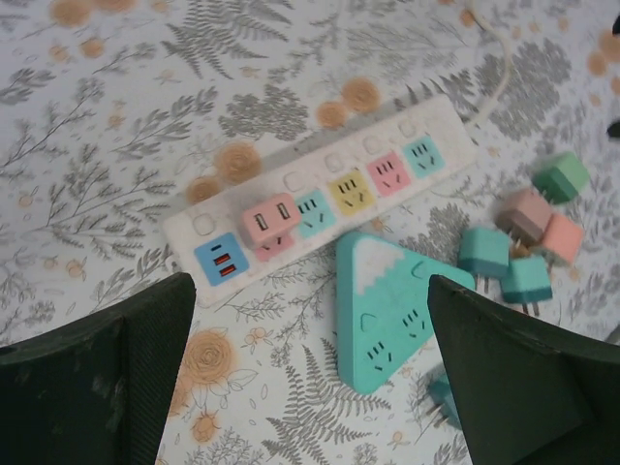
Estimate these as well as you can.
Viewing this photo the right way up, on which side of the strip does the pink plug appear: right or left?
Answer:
left
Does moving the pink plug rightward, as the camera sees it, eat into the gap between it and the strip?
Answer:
yes
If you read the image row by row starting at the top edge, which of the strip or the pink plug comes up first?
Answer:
the strip
